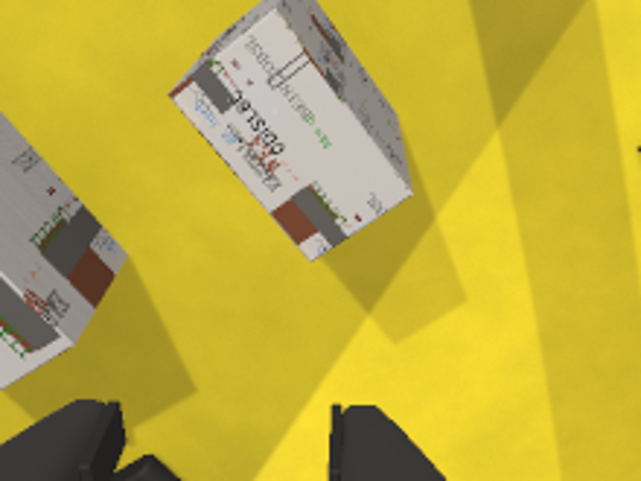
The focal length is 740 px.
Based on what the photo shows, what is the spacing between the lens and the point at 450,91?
319 mm

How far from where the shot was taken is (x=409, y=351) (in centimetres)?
37.6

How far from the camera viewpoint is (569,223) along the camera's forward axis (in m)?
0.342

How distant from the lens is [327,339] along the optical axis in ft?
1.229

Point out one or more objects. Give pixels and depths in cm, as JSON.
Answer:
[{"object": "box", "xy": [298, 120], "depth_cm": 22.9}]
